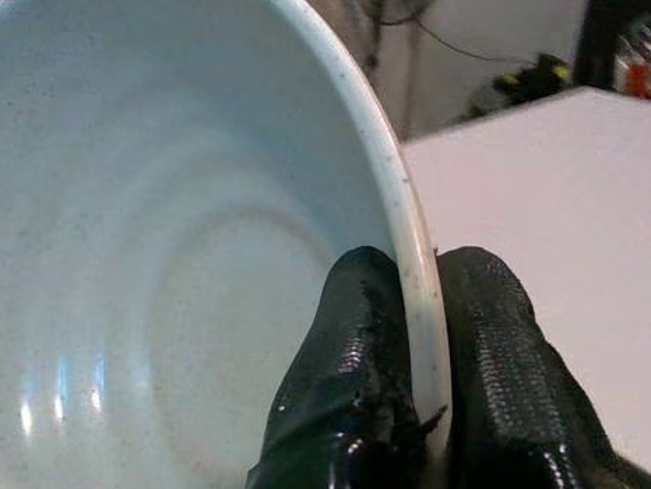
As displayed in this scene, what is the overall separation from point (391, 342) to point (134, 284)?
0.329 ft

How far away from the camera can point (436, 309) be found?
0.219 feet

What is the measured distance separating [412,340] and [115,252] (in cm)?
10.6

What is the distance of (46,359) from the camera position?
0.15 meters

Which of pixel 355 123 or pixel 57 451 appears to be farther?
pixel 57 451

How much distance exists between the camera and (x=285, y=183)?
11.5 cm

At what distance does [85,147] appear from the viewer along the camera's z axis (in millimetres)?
145

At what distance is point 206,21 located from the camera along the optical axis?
0.338 feet

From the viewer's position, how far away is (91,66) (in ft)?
0.43

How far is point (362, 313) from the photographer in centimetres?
6.7

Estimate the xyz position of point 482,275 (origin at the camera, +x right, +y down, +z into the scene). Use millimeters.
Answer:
(20, 4, 73)

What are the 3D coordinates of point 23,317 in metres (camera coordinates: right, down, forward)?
(-0.079, 0.019, 0.155)

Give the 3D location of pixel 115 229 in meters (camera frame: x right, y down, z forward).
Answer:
(-0.053, -0.004, 0.149)

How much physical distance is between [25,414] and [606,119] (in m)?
0.86

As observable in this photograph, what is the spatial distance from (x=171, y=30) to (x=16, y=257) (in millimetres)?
80

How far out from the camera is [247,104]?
0.11m

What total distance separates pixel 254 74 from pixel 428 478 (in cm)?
7.5

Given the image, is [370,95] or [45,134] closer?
[370,95]

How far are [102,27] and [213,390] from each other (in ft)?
0.27

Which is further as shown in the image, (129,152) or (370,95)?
(129,152)

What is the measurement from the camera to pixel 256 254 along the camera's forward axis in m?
0.13
